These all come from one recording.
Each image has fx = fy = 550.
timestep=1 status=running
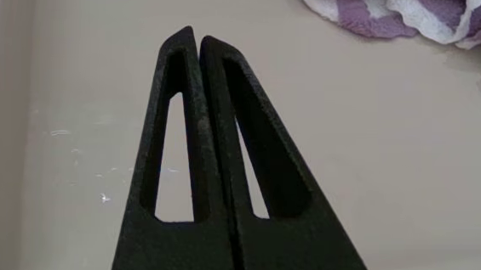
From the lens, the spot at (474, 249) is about 0.258 meters away.
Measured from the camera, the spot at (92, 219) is 0.249 meters away.
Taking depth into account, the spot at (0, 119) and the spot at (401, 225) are 0.187 meters apart.
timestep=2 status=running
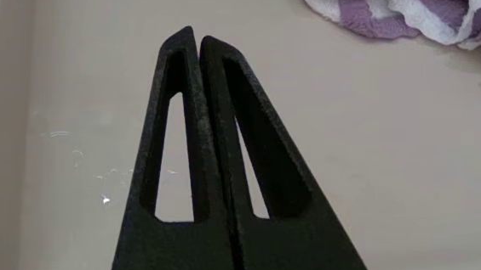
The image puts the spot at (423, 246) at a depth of 0.256 meters.
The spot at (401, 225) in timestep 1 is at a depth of 0.261 meters.
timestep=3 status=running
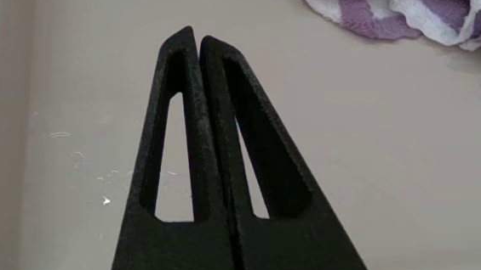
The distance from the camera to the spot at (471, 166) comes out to 0.276 meters.
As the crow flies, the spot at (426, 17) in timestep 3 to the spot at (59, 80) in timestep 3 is 0.205 meters.
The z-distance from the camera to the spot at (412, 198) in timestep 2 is 0.266 meters.
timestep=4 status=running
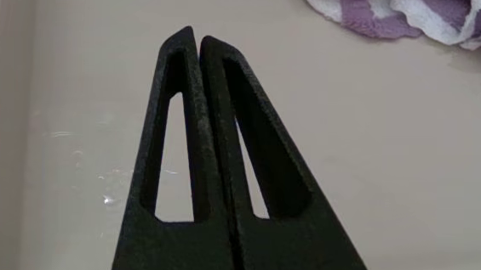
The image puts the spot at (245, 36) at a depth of 0.302 meters.
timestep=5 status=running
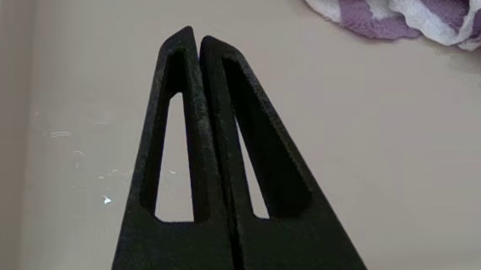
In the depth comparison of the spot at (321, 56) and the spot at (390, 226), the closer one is the spot at (390, 226).
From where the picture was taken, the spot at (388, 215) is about 0.262 meters away.
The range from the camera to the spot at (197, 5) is 0.312 meters.
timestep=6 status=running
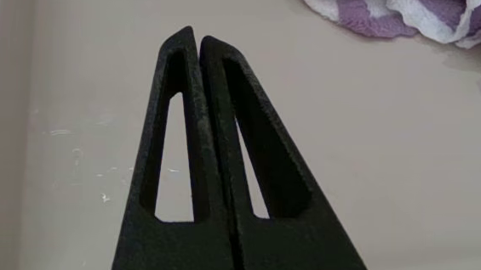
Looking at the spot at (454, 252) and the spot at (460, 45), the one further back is the spot at (460, 45).
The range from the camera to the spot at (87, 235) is 0.245 meters.
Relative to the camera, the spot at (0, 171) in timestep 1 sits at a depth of 0.221 meters.
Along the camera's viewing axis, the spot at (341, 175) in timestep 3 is 0.268 meters out.
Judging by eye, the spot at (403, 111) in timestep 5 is 0.289 meters from the camera.
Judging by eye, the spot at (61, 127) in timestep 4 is 0.267 meters from the camera.
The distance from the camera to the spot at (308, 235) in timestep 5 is 0.081 meters.
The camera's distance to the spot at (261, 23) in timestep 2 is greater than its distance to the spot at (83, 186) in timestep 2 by 0.053 meters.
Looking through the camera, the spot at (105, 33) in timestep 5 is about 0.298 meters away.
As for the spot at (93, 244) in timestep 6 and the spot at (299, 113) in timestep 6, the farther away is the spot at (299, 113) in timestep 6.
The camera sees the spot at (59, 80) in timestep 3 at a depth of 0.281 meters.
